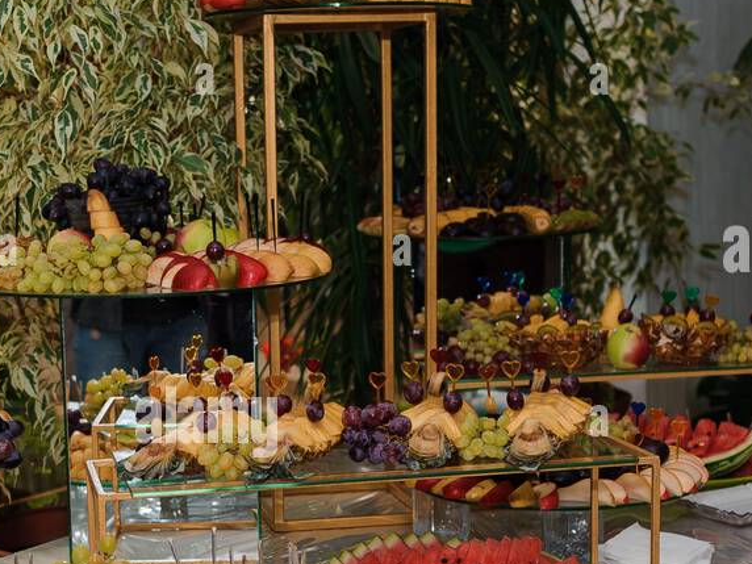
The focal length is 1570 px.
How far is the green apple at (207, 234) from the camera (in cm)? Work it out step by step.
Endpoints: (174, 244), (238, 230)
Physical span ≈ 10.0 cm
Span in the image = √((238 − 174)² + (244 − 230)²) = 66 px
Distance from the camera = focal length × physical span / span in the image = 1570 × 10.0 / 66 = 237.9 cm
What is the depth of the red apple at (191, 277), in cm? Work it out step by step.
Endpoints: (169, 285), (219, 285)
Physical span ≈ 7.1 cm
Span in the image = 219 − 169 = 50 px
Distance from the camera = focal length × physical span / span in the image = 1570 × 7.1 / 50 = 222.9 cm
